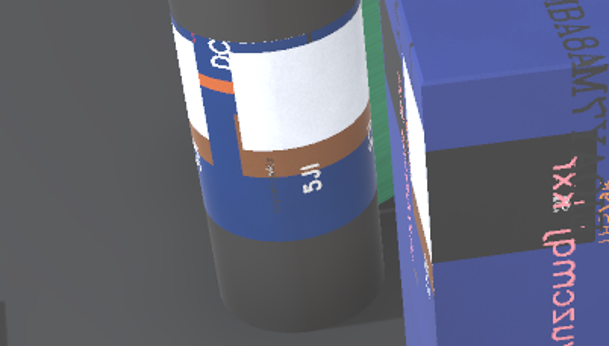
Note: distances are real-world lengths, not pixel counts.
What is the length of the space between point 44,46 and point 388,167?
212 millimetres

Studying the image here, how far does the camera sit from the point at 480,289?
33.7cm

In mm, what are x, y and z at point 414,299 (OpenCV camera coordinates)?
(31, 36, 404)

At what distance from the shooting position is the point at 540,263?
33.4 cm

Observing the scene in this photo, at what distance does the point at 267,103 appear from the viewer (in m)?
0.44

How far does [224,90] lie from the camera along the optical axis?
0.44 metres

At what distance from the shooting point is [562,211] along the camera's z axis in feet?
1.07

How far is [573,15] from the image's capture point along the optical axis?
12.64 inches

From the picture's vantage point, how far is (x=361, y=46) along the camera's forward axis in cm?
45.2

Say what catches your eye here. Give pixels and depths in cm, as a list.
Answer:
- box (550,214): 32.6 cm

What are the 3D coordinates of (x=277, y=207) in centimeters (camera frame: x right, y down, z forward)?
(-0.9, 1.1, 46.1)

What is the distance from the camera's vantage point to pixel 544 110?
0.31m
